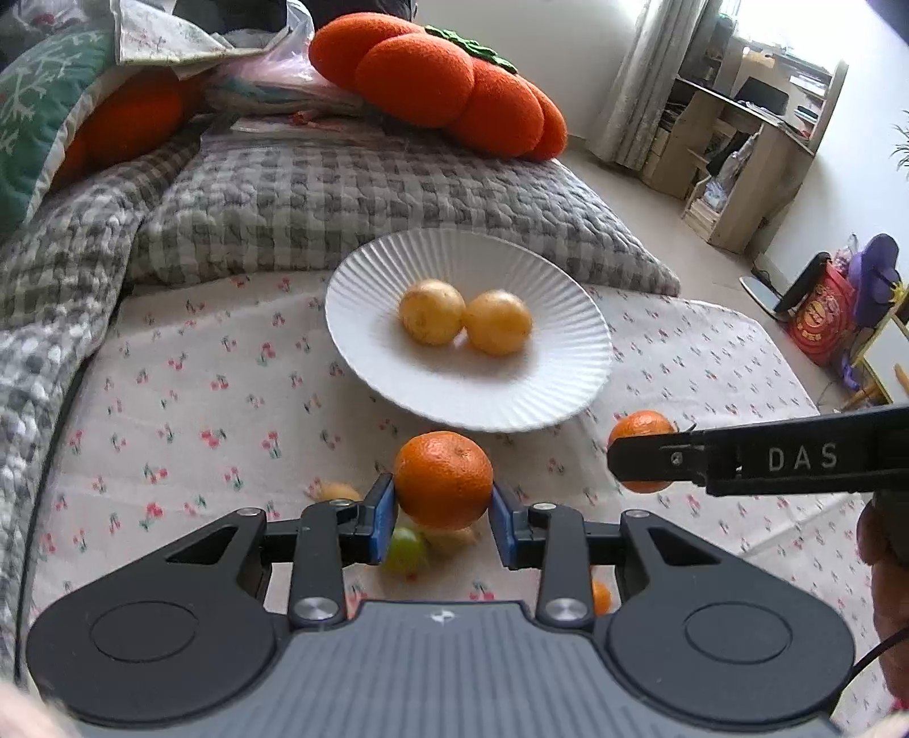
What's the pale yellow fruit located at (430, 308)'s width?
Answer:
Approximately 48 mm
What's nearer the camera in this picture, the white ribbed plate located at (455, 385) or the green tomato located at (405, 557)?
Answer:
The green tomato
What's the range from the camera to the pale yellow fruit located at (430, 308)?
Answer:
Approximately 292 mm
